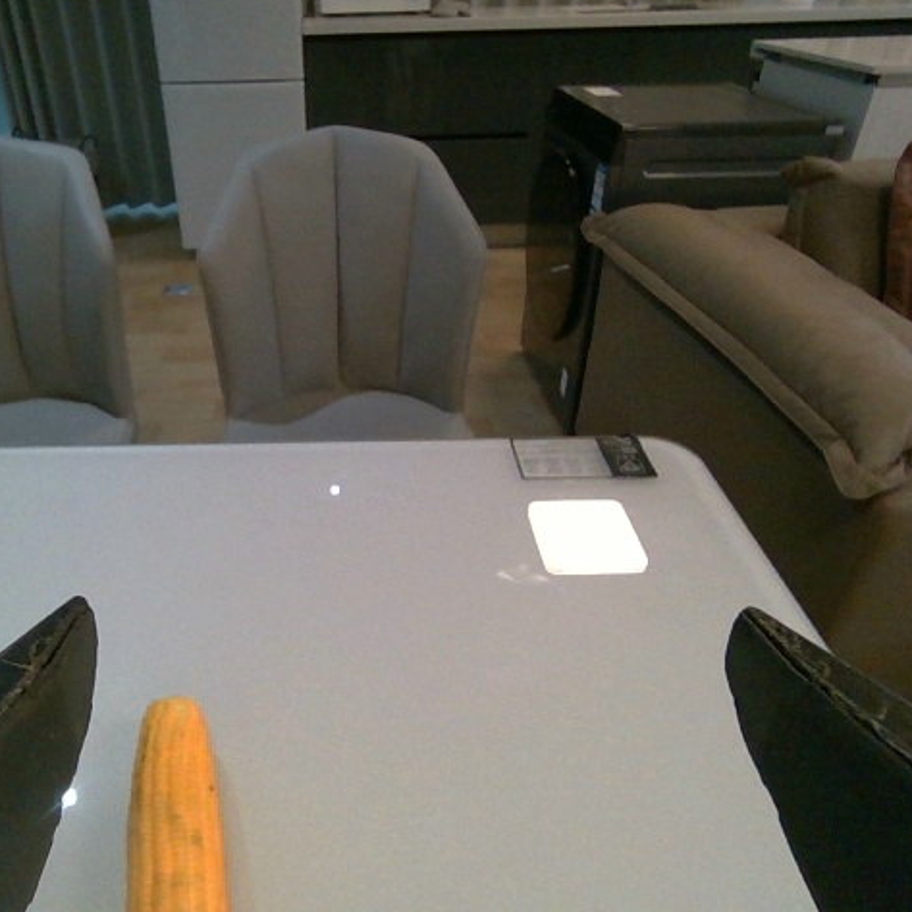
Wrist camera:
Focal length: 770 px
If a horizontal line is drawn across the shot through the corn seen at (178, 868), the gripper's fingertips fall above it.
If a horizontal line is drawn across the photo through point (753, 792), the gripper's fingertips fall above it.
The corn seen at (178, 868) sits 33.1 centimeters from the gripper's fingertips.
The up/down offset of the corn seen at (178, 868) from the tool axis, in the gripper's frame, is 28.5 centimeters down.
